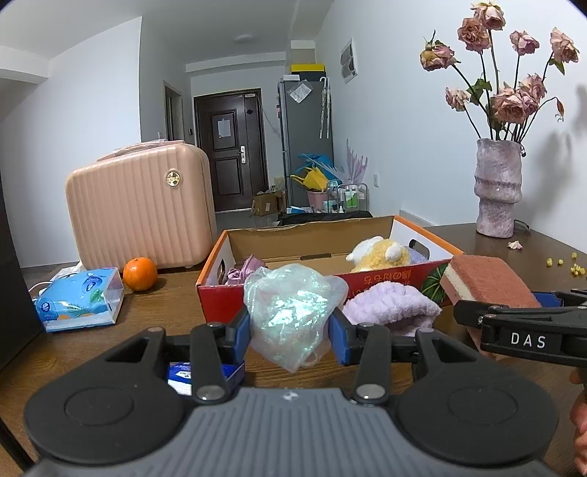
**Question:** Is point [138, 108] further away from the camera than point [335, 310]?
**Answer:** yes

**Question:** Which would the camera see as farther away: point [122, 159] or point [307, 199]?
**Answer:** point [307, 199]

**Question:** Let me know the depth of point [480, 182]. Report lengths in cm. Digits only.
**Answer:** 54.1

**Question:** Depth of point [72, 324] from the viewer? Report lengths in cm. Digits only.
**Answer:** 29.2

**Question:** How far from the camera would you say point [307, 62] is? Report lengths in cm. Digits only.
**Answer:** 311.0

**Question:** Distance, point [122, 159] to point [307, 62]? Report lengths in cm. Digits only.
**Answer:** 359.1

